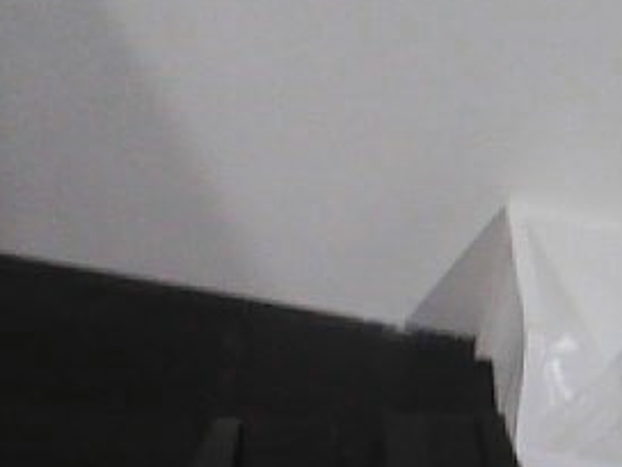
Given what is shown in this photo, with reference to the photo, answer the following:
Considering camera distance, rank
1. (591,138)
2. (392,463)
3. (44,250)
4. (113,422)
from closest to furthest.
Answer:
(392,463) → (113,422) → (591,138) → (44,250)

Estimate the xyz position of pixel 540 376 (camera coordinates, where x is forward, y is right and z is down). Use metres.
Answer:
(0.617, 0.125, 0.078)

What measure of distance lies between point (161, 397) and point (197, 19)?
0.810 ft

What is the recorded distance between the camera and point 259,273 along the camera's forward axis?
0.83m

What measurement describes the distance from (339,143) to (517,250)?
0.15 meters

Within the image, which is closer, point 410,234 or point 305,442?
point 305,442

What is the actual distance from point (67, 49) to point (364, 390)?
302mm

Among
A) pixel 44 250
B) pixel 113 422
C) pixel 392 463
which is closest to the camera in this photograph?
pixel 392 463

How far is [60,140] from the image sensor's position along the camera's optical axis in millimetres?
799

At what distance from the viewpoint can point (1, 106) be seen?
0.79 m

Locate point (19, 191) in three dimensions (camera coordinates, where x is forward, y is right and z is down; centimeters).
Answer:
(81.9, -20.7, -3.0)

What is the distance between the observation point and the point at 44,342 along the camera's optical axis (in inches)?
29.41

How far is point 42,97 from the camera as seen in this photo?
30.96 inches

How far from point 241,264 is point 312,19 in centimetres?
19.1

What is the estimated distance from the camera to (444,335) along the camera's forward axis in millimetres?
832

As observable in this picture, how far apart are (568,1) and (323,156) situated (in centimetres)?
19.4

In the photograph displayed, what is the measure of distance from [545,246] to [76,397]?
1.078 ft

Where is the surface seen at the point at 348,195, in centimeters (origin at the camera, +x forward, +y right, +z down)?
(79.7, 2.6, -2.6)

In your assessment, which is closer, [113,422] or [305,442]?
[305,442]

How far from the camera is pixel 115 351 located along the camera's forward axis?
29.44 inches

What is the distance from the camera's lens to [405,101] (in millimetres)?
764

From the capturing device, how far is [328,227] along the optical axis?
81.0 centimetres

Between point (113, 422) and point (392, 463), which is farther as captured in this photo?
point (113, 422)
